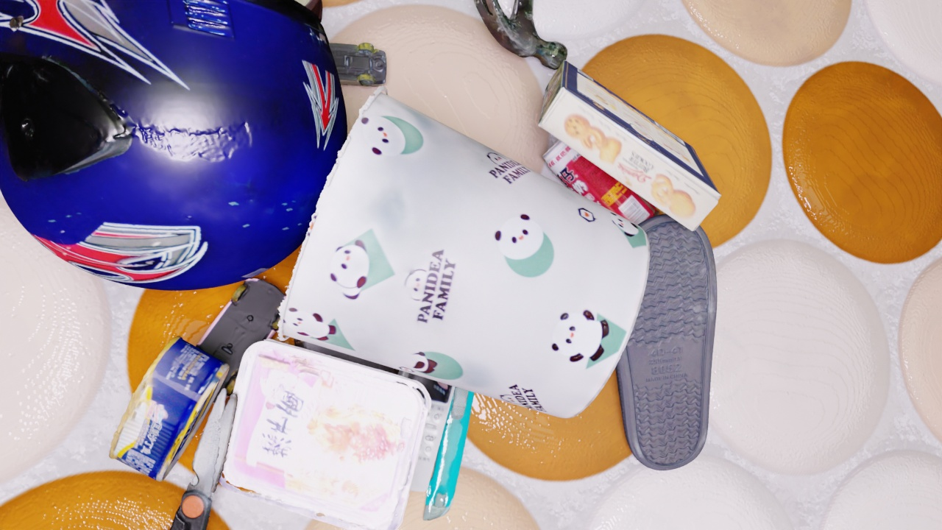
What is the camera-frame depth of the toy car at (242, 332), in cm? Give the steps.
Edge pixels: (267, 282), (223, 386)
Actual size across the line of sight ≈ 10.5 cm
Apparent size = √((267 - 223)² + (386 - 282)²) = 113 px
Focal length ≈ 680 px
Distance = focal length · actual size / apparent size = 680 · 10.5 / 113 = 63.2 cm
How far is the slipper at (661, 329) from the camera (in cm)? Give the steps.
Edge pixels: (672, 219), (655, 470)
Actual size across the line of sight ≈ 26.6 cm
Apparent size = √((672 - 655)² + (470 - 219)²) = 252 px
Distance = focal length · actual size / apparent size = 680 · 26.6 / 252 = 71.8 cm
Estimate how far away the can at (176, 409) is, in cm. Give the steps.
Edge pixels: (201, 349), (132, 468)
Actual size across the line of sight ≈ 11.4 cm
Apparent size = √((201 - 132)² + (468 - 349)²) = 138 px
Distance = focal length · actual size / apparent size = 680 · 11.4 / 138 = 56.2 cm
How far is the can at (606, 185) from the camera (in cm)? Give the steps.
Edge pixels: (546, 151), (645, 220)
Actual size across the line of sight ≈ 13.1 cm
Apparent size = √((645 - 546)² + (220 - 151)²) = 121 px
Distance = focal length · actual size / apparent size = 680 · 13.1 / 121 = 73.6 cm
